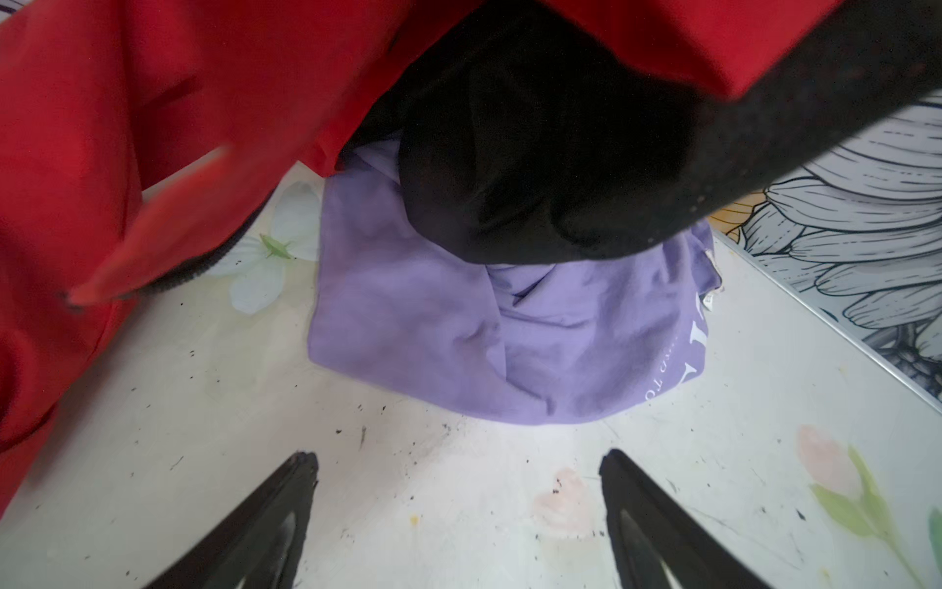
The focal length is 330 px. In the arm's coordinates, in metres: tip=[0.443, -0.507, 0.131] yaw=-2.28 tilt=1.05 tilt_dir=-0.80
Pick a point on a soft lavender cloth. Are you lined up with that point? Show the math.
Soft lavender cloth: pixel (448, 332)
Going straight down, the gripper lands at: (427, 496)
Offset right in the image ≈ 0.009 m
Offset up in the image ≈ 0.085 m
Image right, in the arm's axes = (cos(yaw), sin(yaw)) = (cos(-2.28), sin(-2.28)) = (-0.651, -0.759)
Image up, in the arm's axes = (-sin(yaw), cos(yaw)) = (0.759, -0.651)
Move = offset right × image right + offset up × image up = 0.009 × (-0.651, -0.759) + 0.085 × (0.759, -0.651) = (0.059, -0.062) m
Goal = tip + move = (0.443, -0.507) + (0.059, -0.062) = (0.502, -0.569) m
Distance to move = √(0.059² + (-0.062)²) = 0.086 m
Lined up (within 0.02 m)? 0.086 ≥ 0.02, so no
